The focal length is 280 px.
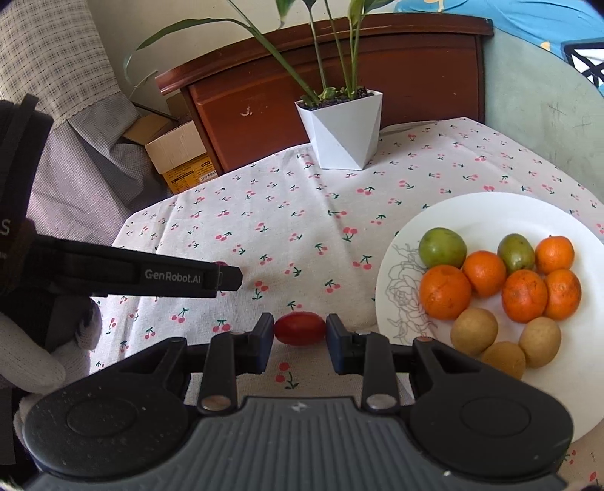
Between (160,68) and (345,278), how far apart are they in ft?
2.48

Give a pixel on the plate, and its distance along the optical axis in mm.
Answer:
(487, 211), 192 mm

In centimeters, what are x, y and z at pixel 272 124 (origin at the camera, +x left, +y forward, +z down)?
(3.3, 35.3, -17.6)

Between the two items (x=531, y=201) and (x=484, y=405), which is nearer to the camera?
(x=484, y=405)

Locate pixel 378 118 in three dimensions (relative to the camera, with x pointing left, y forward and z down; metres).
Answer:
(-0.093, 0.286, -0.155)

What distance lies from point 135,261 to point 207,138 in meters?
0.31

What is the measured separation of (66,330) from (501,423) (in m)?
0.18

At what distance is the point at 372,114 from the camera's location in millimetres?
270

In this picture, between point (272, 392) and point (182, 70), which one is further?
point (182, 70)

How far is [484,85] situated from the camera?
0.33 m

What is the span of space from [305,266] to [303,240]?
30 millimetres

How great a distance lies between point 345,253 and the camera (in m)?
0.22

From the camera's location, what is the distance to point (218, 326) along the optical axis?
19.8cm

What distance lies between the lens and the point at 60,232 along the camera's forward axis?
402 mm

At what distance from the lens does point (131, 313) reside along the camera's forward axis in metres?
0.23

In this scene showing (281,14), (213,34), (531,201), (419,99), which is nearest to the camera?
(281,14)

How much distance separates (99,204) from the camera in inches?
16.38

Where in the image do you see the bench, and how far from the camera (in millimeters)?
(302, 211), 270 millimeters

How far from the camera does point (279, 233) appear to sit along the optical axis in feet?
0.85
